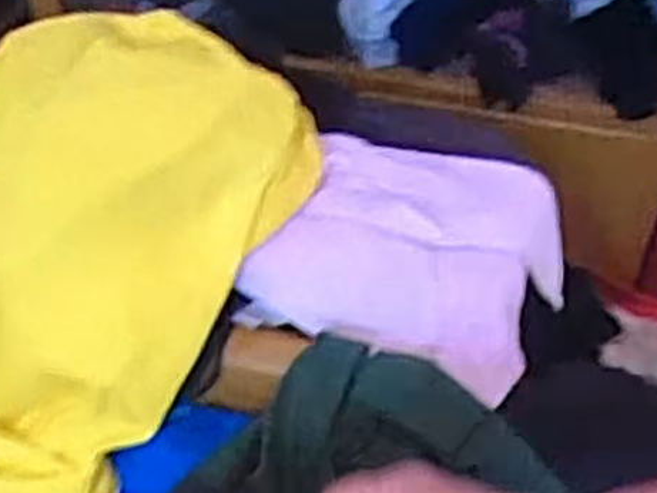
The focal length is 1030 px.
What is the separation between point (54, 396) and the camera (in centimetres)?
72.8

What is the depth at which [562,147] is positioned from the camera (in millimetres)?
1327

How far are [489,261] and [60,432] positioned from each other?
1.133 feet

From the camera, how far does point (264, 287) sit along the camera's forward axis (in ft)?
2.516

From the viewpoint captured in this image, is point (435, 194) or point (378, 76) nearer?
point (435, 194)

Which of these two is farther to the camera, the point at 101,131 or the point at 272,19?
the point at 272,19

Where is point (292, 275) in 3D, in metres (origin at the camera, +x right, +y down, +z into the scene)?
(-0.027, 0.022, 0.769)

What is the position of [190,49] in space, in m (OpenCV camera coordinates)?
(-0.105, -0.149, 0.781)

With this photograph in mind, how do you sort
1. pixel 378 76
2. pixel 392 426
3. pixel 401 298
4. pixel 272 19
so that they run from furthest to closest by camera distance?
pixel 272 19, pixel 378 76, pixel 401 298, pixel 392 426

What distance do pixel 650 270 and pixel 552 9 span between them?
1.259 ft

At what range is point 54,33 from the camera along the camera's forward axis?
0.794 meters

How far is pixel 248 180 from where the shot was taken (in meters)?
0.784

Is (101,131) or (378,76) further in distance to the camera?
(378,76)

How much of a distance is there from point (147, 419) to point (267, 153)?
0.727ft

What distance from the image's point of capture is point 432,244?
2.541 ft

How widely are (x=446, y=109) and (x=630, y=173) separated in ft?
0.855

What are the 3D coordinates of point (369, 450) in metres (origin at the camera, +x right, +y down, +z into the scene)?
(0.028, 0.140, 0.702)

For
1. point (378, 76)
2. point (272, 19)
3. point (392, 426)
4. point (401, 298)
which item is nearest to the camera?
point (392, 426)

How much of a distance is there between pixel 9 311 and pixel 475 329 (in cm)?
35.8

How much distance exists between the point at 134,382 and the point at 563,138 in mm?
769

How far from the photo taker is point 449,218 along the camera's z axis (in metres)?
0.786

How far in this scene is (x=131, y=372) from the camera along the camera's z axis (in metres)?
0.728

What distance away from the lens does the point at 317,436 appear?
702 mm
